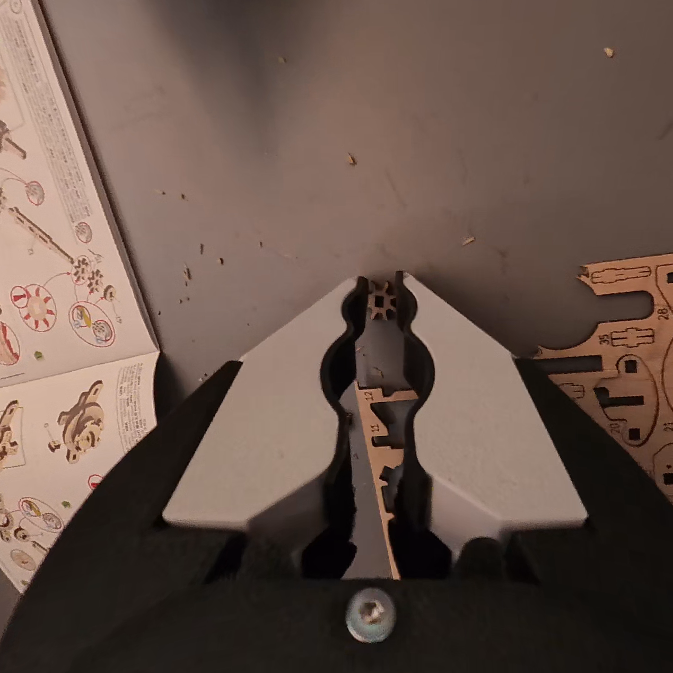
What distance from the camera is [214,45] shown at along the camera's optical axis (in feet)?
0.508

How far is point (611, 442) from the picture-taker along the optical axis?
2.83 inches

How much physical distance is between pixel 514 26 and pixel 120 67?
0.146 metres

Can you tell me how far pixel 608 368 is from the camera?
13.2 cm

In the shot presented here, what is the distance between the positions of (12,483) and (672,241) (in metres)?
0.295

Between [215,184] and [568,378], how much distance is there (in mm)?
148

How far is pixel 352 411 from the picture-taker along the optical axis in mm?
174

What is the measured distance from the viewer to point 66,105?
18.0cm

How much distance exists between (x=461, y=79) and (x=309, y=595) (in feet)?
0.469

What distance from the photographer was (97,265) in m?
0.196

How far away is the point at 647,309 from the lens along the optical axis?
0.126 metres

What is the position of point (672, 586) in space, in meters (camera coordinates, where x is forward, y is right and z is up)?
(0.053, 0.044, -0.033)

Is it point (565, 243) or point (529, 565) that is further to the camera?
point (565, 243)

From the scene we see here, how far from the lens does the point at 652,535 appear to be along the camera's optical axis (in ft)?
0.190

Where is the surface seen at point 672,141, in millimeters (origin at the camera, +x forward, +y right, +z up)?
(112, 100, 58)

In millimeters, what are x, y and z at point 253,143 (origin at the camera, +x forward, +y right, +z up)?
(159, -29, 72)

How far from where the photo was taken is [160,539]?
0.067m

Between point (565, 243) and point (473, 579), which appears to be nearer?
point (473, 579)

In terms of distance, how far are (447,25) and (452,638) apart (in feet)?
0.509

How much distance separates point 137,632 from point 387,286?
12.0cm
